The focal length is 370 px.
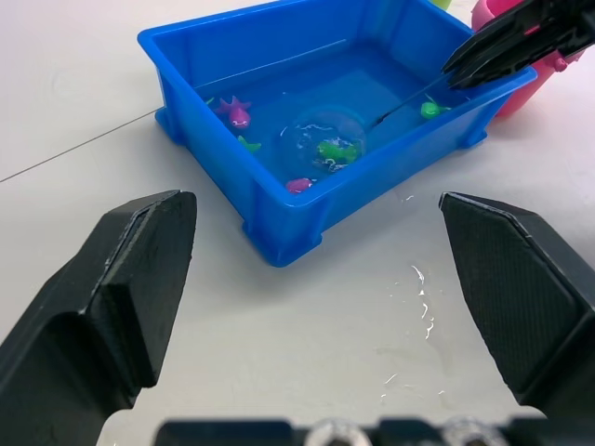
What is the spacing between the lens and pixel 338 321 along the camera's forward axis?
0.251 meters

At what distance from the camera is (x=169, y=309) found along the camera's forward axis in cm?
7.6

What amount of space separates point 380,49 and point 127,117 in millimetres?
285

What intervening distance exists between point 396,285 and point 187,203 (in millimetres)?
211

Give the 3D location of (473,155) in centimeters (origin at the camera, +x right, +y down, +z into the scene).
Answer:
(17.3, -6.6, 35.8)

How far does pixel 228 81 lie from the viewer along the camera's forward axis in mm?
331

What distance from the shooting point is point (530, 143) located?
38.6 centimetres

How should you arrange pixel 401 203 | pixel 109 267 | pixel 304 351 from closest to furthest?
pixel 109 267
pixel 304 351
pixel 401 203

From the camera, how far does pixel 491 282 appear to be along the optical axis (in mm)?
76

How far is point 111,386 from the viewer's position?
2.48 inches

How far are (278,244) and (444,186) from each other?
17.5cm

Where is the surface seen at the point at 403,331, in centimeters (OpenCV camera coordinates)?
(7.3, 7.6, 25.4)

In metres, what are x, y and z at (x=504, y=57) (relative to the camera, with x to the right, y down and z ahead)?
(0.145, -0.116, 0.253)

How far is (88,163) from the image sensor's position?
29.2 centimetres

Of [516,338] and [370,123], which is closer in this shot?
[516,338]

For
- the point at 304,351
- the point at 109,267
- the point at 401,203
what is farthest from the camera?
the point at 401,203

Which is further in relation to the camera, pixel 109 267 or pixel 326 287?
pixel 326 287

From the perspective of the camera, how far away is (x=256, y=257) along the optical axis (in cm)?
26.5

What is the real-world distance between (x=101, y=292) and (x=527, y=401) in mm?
78

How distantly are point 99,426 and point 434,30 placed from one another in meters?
0.418

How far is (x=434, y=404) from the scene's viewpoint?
9.03 inches

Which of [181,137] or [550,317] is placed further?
[181,137]
